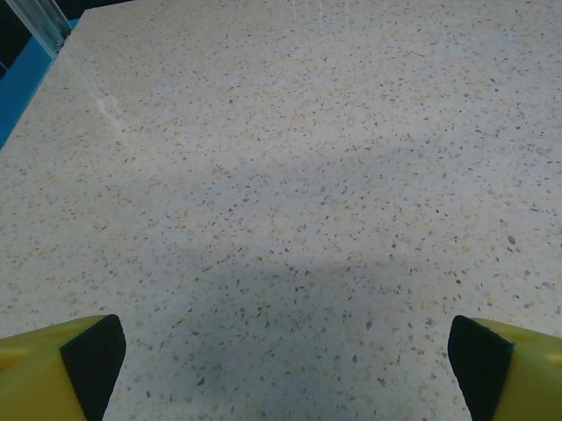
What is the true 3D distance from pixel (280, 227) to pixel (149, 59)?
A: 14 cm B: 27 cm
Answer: B
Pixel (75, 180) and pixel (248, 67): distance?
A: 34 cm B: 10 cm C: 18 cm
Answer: C
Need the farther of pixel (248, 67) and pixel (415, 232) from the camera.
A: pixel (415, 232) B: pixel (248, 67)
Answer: B
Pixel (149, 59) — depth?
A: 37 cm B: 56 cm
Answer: A
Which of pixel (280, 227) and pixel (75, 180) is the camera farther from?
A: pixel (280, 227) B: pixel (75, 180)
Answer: B
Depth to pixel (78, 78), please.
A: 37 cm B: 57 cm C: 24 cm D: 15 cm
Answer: A
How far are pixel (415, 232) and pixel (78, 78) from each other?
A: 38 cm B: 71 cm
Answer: A
